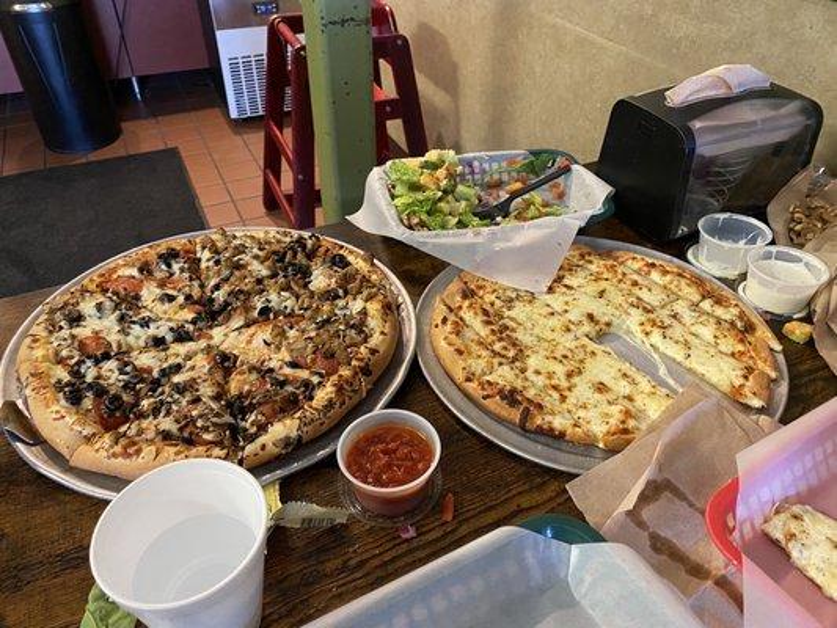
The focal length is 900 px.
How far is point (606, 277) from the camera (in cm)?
94.2
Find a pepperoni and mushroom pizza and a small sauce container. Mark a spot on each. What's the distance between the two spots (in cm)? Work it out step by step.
Pepperoni and mushroom pizza: at (206, 349), depth ≈ 85.1 cm
Small sauce container: at (394, 493), depth ≈ 67.9 cm
Difference across the image ≈ 20.9 cm
Depth difference = 85.1 - 67.9 = 17.2 cm
Straight-line distance = √(difference across the image² + depth difference²) = √(20.9² + 17.2²) = 27.1 cm
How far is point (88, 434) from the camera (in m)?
0.741
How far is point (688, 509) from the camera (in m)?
0.679
